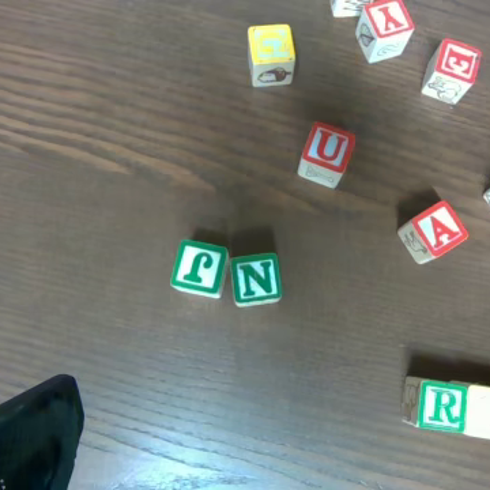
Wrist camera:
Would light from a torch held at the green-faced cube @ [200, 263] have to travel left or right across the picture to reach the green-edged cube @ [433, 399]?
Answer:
right
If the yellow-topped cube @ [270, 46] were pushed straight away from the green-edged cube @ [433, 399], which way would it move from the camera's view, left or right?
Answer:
left
